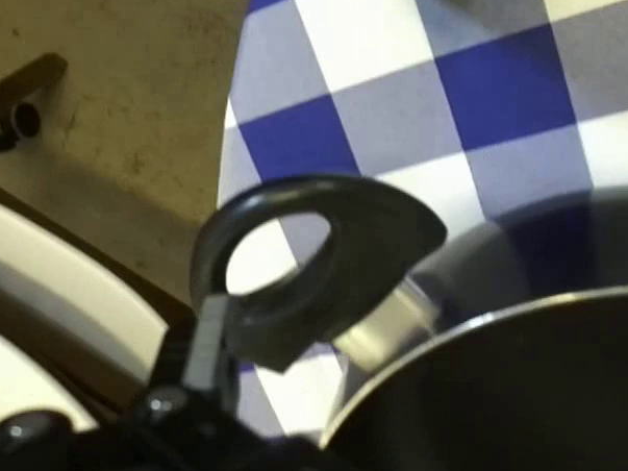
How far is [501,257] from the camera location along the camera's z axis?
0.248 meters

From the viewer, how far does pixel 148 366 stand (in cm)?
80.8

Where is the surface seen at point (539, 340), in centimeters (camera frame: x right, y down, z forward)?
(9.4, 4.4, 31.9)

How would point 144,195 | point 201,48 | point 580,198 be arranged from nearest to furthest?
point 580,198, point 201,48, point 144,195

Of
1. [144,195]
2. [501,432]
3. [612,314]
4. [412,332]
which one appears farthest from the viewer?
[144,195]

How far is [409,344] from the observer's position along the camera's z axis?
231 millimetres

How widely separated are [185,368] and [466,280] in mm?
136

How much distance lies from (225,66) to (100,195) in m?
0.309

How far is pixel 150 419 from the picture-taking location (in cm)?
11.1

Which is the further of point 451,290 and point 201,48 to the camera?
point 201,48

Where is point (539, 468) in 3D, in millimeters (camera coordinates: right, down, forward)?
(103, 107, 352)

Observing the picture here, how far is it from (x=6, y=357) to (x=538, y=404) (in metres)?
0.470

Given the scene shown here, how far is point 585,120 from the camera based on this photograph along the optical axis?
0.284 metres

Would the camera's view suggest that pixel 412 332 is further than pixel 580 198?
No

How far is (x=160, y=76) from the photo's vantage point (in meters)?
1.092

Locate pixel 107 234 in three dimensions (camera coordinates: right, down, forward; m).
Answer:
(-0.334, -0.001, 1.232)

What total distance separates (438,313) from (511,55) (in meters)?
0.106

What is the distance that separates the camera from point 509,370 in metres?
0.327

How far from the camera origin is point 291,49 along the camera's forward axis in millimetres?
299

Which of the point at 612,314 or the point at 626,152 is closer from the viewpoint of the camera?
the point at 626,152

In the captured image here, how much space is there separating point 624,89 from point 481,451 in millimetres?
169

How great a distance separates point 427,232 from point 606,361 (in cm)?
15.3

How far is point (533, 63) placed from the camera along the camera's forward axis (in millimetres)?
279
